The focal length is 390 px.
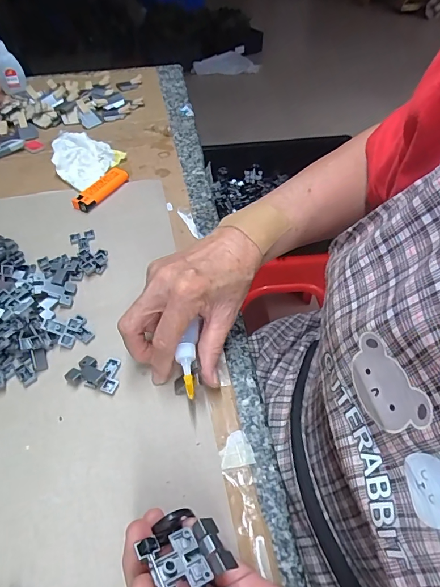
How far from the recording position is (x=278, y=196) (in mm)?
359

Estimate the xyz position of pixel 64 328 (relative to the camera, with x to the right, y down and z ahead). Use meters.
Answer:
(-0.139, 0.031, 0.335)

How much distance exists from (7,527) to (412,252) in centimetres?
30.0

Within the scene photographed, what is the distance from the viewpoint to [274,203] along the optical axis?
35.4cm

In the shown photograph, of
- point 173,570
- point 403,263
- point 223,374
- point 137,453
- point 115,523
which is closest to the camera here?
point 173,570

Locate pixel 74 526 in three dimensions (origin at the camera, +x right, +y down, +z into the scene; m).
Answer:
(-0.095, 0.151, 0.246)

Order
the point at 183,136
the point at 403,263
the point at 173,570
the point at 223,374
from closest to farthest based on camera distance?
the point at 173,570
the point at 403,263
the point at 223,374
the point at 183,136

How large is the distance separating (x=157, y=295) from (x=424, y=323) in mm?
178

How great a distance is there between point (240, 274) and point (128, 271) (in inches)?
5.50

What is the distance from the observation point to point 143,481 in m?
0.267

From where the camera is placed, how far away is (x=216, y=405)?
0.309 meters

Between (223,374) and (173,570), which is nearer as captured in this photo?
(173,570)

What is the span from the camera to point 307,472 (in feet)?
1.007

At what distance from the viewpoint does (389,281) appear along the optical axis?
0.223 metres

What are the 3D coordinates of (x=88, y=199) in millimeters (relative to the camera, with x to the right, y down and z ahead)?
(-157, -112, 447)

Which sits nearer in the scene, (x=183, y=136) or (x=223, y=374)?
(x=223, y=374)

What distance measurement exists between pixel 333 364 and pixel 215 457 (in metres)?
0.111

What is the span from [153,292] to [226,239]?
0.079m

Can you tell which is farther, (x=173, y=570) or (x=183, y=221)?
(x=183, y=221)

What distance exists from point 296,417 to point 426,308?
0.593ft

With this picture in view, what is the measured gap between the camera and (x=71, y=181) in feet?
1.563

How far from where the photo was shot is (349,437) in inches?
9.30

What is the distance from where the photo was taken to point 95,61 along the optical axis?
83.95 inches
